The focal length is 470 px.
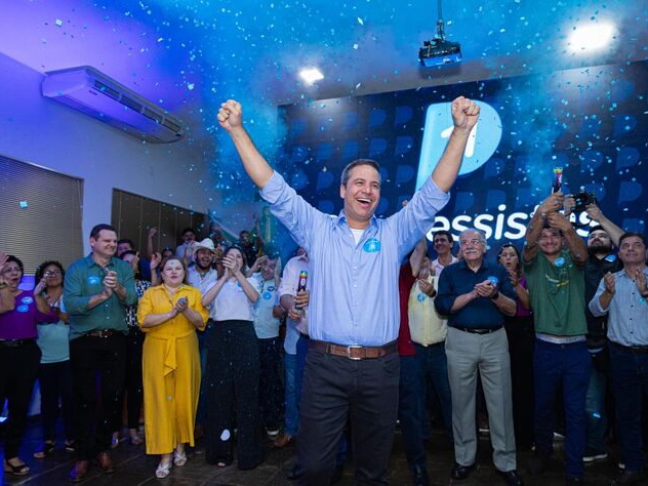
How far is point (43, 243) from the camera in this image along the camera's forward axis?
20.6 feet

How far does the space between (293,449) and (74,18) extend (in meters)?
4.75

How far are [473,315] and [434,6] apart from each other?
11.0 ft

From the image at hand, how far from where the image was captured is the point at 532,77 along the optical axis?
675 centimetres

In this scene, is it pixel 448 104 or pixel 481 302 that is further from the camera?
pixel 448 104

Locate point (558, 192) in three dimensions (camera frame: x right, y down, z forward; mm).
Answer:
(1681, -364, 3345)

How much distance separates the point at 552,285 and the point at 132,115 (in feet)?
19.5

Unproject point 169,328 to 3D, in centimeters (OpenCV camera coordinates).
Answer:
(-126, 70, 384)

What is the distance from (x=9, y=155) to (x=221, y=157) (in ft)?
15.2

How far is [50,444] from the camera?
4.23 m

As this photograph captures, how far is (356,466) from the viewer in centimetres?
207

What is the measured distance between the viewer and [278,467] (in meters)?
3.76

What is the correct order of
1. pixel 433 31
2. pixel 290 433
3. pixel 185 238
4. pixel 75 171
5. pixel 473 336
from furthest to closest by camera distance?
pixel 185 238 > pixel 75 171 > pixel 433 31 > pixel 290 433 > pixel 473 336

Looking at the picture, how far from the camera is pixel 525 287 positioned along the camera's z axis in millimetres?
4390

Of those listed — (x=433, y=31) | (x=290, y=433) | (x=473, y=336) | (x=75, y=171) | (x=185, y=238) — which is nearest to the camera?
(x=473, y=336)

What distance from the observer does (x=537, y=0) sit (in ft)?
15.6

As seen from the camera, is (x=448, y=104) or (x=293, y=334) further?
(x=448, y=104)

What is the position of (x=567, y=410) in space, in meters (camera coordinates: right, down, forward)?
(1.76, 1.21, 3.36)

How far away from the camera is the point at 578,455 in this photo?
332cm

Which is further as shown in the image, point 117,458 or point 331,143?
point 331,143

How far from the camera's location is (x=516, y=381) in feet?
14.2

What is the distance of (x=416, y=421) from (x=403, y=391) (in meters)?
0.23

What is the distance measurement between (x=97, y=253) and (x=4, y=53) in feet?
11.6
